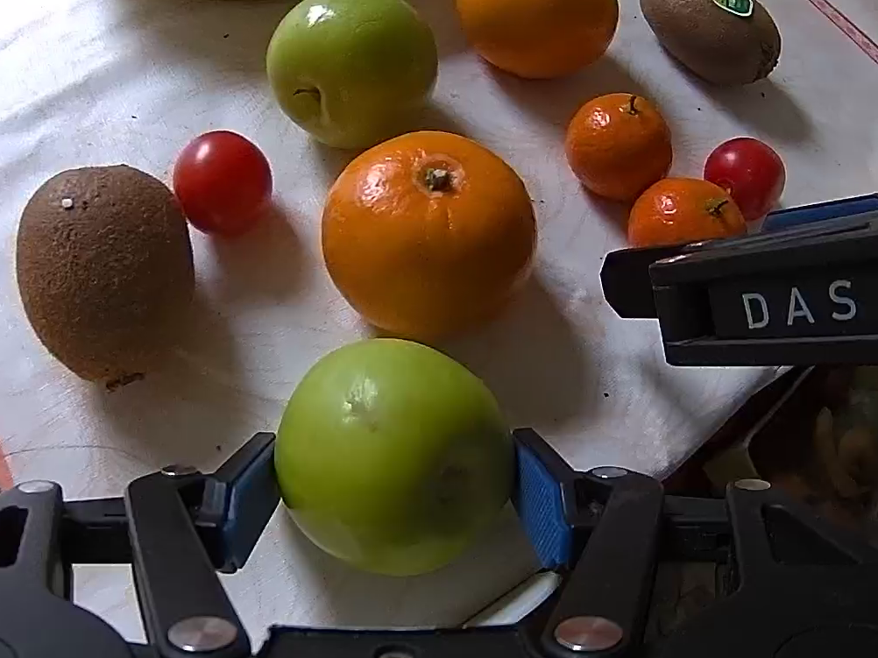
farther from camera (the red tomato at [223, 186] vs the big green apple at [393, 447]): The red tomato.
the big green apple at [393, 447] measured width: 5.0 centimeters.
